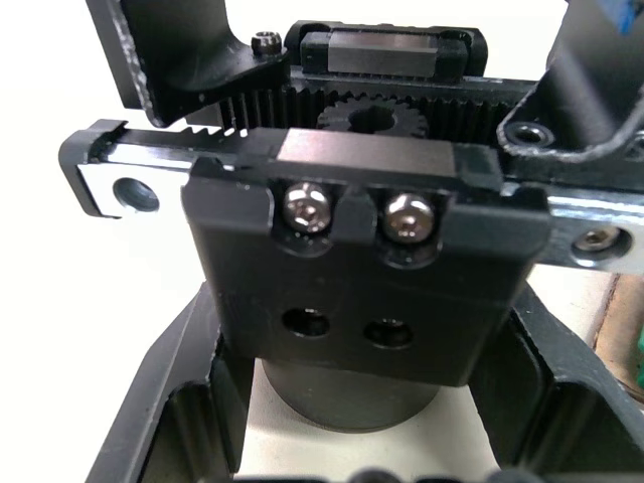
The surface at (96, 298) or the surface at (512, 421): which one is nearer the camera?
surface at (512, 421)
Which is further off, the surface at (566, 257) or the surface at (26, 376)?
surface at (26, 376)
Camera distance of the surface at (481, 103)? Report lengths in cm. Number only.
6.4
